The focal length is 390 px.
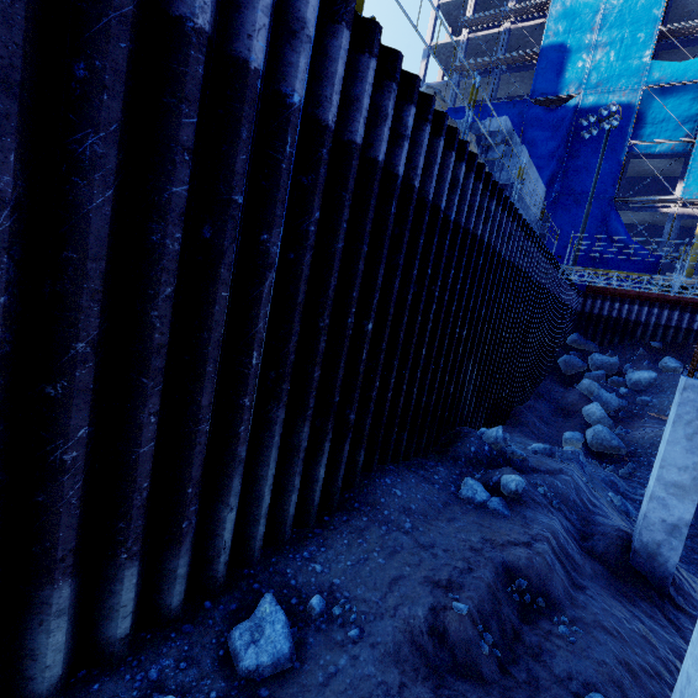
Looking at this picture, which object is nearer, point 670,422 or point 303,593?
point 303,593

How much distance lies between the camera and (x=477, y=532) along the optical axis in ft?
20.0

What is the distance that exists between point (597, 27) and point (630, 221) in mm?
15241

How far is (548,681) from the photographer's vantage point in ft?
14.6

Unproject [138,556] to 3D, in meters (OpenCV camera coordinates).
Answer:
(-1.76, 1.73, 3.32)

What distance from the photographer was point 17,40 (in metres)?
2.00

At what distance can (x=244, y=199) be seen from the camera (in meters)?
3.44

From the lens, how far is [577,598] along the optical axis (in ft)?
18.8

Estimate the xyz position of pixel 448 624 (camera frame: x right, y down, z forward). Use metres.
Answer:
(1.07, 2.97, 4.30)

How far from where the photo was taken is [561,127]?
104ft

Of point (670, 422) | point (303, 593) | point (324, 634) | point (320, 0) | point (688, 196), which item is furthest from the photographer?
point (688, 196)

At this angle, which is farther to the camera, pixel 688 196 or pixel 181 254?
pixel 688 196

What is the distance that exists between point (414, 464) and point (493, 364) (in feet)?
17.3

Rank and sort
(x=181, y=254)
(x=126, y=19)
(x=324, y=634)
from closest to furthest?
(x=126, y=19), (x=181, y=254), (x=324, y=634)

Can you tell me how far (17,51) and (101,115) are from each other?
431mm

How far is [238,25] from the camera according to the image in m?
3.01

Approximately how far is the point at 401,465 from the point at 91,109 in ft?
22.5

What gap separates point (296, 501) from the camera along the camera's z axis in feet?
16.4

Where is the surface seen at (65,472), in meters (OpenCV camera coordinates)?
(-1.93, 0.84, 2.70)

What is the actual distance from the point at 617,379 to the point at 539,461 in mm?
15524

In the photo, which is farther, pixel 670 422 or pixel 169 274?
pixel 670 422

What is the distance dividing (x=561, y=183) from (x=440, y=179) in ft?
105

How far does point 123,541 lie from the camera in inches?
126
